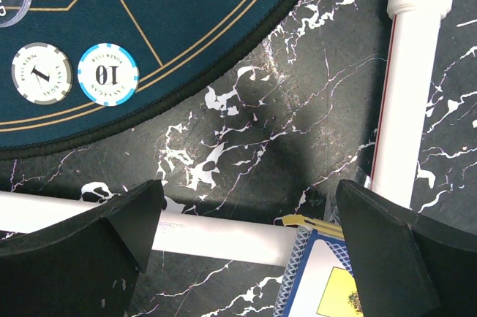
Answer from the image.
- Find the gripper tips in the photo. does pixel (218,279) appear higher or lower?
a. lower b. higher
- a
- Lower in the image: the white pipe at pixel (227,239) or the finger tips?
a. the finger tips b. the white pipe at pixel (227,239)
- b
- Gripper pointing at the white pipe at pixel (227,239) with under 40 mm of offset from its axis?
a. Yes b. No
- b
